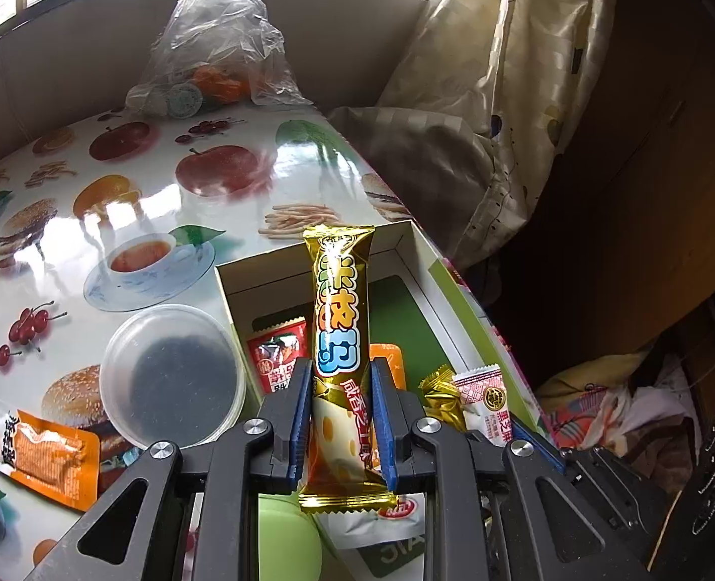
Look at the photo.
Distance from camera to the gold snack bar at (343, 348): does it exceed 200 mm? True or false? False.
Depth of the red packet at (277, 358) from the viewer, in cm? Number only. 17.0
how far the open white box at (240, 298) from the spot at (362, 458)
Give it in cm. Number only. 13.7
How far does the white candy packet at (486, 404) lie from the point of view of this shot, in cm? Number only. 14.0
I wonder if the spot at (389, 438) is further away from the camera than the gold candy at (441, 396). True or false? False.
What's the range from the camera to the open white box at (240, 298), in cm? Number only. 19.4
